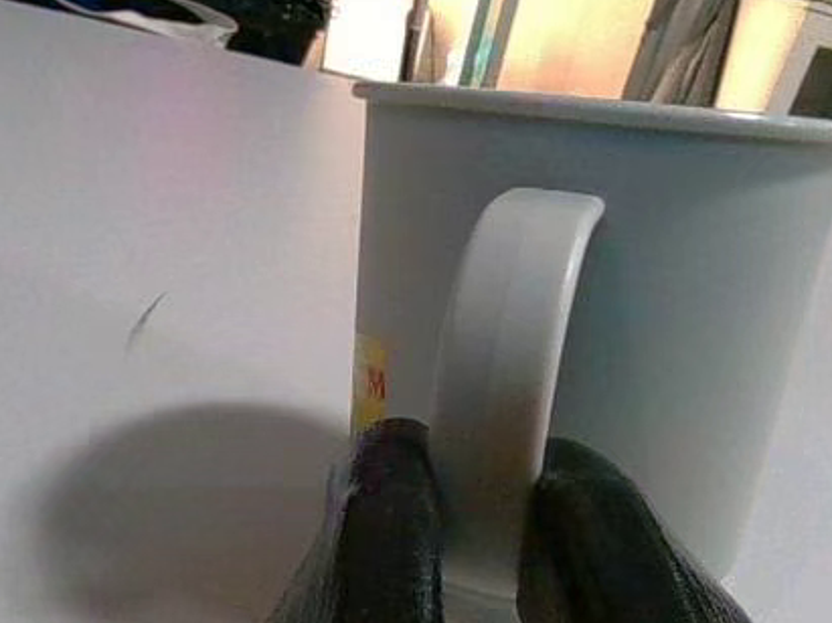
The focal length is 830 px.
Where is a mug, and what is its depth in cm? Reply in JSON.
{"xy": [667, 292], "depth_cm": 10.7}
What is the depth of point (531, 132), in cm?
10.2
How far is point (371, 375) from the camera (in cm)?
13.8
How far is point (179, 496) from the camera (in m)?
0.167
